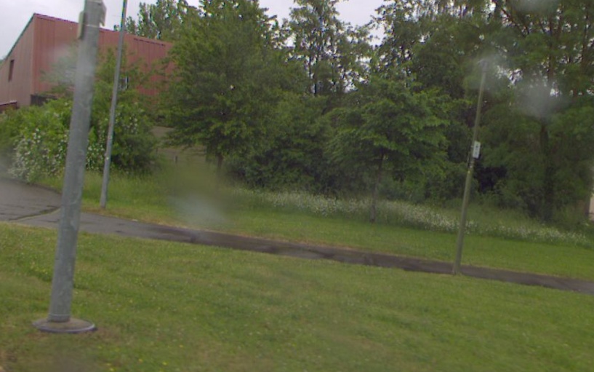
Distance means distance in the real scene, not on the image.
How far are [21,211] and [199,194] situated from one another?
840 centimetres

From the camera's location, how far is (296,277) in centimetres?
1061

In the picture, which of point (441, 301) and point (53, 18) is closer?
point (441, 301)

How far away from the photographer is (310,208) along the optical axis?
967 inches

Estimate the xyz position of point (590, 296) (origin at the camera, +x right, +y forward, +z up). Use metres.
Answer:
(5.48, 13.25, -1.99)

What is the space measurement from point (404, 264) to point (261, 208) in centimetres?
869

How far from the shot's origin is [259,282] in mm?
9688

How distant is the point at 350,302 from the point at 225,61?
15.8 meters

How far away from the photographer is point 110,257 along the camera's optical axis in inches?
392

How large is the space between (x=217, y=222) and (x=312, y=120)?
1201 centimetres

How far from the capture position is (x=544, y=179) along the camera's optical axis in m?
30.6

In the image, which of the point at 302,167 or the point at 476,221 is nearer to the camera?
the point at 476,221

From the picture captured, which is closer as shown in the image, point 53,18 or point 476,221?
point 476,221

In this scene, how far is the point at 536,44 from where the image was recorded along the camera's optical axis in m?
26.8

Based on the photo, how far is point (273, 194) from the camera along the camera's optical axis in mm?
29978

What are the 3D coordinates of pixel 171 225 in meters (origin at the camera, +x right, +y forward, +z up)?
(-3.13, 18.07, -0.94)

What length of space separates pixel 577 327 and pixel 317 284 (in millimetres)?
3517

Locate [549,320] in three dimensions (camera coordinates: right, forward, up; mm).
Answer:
(3351, 9434, -1714)

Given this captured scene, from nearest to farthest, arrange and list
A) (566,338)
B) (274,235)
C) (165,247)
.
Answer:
(566,338) < (165,247) < (274,235)

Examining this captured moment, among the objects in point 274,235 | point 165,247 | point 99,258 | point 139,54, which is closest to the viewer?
point 99,258

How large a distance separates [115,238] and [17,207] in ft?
22.8

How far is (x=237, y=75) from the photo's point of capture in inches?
952

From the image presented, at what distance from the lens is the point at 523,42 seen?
26.8 m
